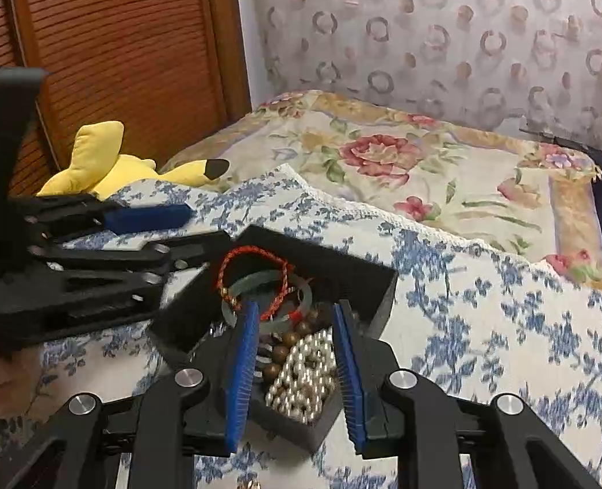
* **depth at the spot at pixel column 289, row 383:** 21.9 centimeters
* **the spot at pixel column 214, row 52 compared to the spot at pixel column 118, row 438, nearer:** The spot at pixel column 118, row 438
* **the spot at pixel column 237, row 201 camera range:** 42.1 centimeters
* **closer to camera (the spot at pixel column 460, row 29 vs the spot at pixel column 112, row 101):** The spot at pixel column 112, row 101
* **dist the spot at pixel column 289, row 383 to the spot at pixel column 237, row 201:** 25.7 centimeters
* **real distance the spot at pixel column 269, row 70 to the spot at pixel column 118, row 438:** 240.7 centimeters
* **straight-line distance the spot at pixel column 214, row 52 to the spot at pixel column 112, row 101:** 49.8 centimeters
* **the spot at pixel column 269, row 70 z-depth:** 214.5 centimeters
